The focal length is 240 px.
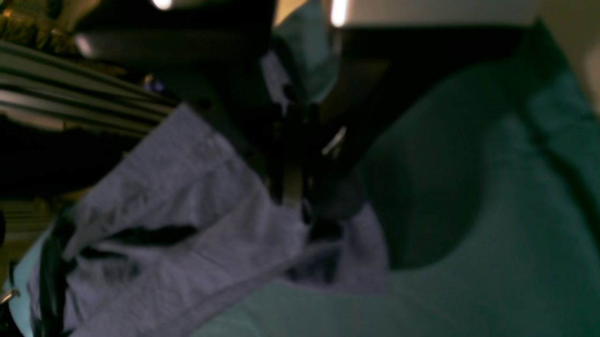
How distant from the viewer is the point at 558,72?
0.412 feet

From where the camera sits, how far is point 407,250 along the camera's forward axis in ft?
0.510

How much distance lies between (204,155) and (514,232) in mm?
257

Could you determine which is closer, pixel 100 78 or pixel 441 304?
pixel 441 304

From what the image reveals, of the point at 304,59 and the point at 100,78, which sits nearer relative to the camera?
the point at 304,59

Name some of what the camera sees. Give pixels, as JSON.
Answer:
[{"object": "T-shirt", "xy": [187, 224]}]

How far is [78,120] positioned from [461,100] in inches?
18.20

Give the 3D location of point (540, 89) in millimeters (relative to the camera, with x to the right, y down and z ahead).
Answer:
(126, -41, 130)

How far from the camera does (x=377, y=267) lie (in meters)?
0.157

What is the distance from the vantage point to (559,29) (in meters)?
0.126

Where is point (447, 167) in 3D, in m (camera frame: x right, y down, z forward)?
(0.089, 0.000, 0.149)

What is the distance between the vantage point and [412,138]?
16.0 cm

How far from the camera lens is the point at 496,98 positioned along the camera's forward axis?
14.0cm

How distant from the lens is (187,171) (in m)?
0.271

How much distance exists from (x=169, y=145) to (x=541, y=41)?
0.321 meters

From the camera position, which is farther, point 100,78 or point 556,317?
point 100,78

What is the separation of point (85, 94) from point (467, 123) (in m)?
0.443

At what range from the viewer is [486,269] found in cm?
13.6
